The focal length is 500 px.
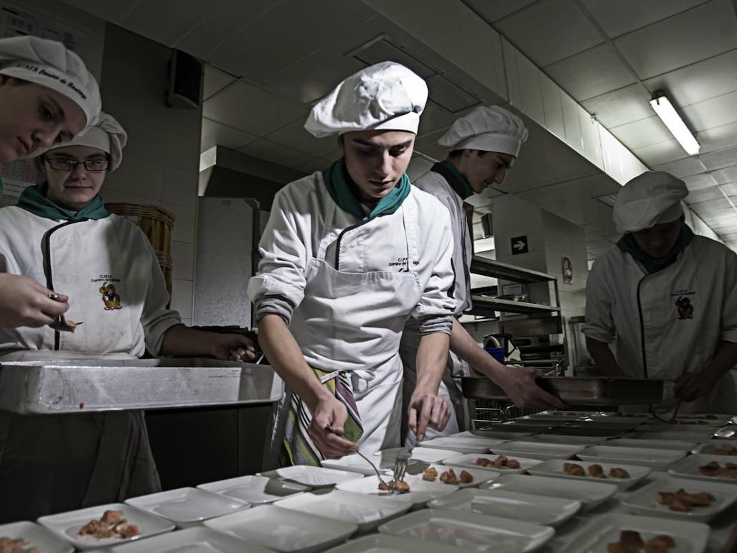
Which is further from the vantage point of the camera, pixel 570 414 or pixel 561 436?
pixel 570 414

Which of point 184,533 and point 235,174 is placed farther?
point 235,174

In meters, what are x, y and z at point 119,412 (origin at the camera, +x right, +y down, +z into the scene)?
(-0.69, 0.38, 1.40)

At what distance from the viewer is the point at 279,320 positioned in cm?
115

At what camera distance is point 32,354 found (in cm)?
125

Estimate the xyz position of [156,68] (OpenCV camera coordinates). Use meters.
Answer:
(-1.32, -1.29, 3.15)

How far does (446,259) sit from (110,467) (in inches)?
43.5

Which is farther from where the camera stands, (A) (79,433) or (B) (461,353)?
(B) (461,353)

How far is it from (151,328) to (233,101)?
9.12 feet

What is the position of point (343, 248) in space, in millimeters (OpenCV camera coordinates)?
(-66, -75, 1340)

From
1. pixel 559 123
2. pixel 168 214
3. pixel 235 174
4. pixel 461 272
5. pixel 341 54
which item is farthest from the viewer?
pixel 235 174

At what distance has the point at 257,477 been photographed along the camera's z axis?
3.20 ft

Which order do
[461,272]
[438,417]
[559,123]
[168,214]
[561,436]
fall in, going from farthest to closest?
[559,123], [168,214], [461,272], [561,436], [438,417]

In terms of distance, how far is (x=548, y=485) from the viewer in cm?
90

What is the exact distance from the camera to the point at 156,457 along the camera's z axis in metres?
1.95

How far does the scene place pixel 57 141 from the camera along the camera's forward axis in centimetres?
125

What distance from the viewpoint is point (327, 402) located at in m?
1.03

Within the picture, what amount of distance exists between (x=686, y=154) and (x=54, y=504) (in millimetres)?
6103

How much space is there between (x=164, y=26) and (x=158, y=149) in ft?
2.31

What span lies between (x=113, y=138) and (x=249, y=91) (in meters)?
2.39

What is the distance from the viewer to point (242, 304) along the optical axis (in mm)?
3417

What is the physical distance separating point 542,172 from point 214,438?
148 inches

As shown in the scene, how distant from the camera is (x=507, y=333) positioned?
546 cm
